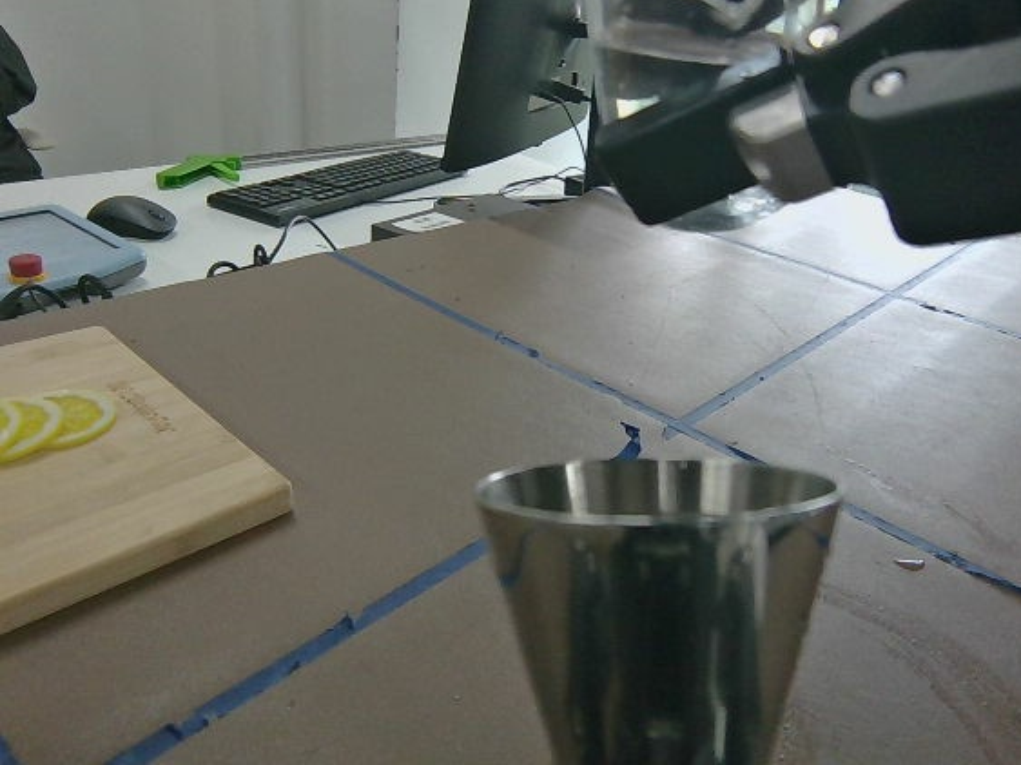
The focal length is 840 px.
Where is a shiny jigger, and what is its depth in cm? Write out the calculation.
Location: (659, 582)
Endpoints: (512, 612), (807, 612)
Size in pixels = 807 - 512 = 295 px
Physical size ≈ 3.5 cm
Depth = focal length * physical size / size in pixels = 840 * 3.5 / 295 = 10.0 cm
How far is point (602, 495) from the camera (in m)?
0.140
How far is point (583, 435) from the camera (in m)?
0.545
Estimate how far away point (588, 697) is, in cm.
9.7
